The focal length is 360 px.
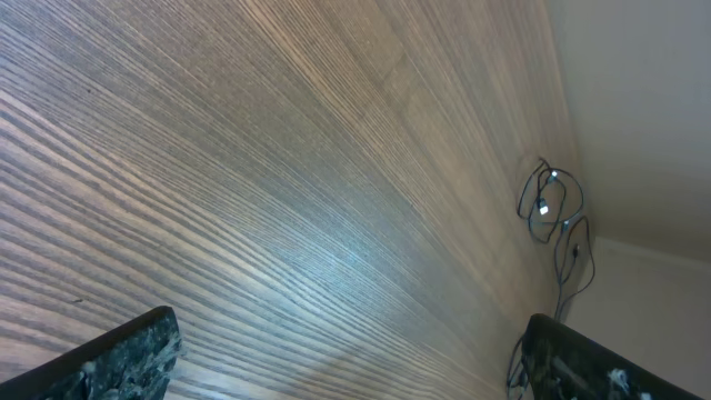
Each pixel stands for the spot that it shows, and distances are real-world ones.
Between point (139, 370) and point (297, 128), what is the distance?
0.709 feet

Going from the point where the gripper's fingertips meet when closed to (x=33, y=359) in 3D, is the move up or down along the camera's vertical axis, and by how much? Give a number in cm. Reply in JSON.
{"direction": "down", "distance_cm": 5.1}

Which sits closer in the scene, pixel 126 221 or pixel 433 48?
pixel 126 221

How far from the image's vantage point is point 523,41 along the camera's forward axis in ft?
1.619

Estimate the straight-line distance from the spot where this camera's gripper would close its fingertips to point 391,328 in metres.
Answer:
0.339

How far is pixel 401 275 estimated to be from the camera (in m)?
0.405

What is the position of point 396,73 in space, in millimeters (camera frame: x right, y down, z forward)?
(37, -118, 334)

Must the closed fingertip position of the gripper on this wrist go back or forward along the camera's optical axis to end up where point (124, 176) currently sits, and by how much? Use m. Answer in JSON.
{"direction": "forward", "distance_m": 0.107}

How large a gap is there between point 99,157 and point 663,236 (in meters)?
1.121

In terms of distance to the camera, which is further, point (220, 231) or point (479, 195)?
point (479, 195)

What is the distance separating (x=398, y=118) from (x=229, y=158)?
0.173m

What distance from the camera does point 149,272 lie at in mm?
222

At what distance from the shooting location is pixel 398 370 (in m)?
0.440

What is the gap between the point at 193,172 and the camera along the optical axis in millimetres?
228

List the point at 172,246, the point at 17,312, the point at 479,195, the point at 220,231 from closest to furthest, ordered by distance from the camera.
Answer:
1. the point at 17,312
2. the point at 172,246
3. the point at 220,231
4. the point at 479,195

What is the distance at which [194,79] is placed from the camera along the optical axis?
8.55 inches

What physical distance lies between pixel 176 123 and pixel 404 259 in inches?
10.70

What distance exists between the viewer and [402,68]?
0.340 meters

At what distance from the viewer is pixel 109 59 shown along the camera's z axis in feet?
0.613

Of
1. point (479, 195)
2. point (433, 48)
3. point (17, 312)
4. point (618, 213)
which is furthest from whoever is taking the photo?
point (618, 213)

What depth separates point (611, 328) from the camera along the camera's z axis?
91.0 centimetres

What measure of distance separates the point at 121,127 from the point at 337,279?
212 millimetres

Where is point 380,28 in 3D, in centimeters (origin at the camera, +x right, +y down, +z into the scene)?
(2.1, -15.0, 31.1)

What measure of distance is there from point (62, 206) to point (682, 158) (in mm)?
881

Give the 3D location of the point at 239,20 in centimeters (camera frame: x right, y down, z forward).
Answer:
(-7.5, -11.5, 22.8)

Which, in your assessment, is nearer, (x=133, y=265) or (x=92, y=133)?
(x=92, y=133)

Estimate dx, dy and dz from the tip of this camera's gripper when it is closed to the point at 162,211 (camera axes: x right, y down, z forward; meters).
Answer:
(-0.118, -0.027, 0.125)
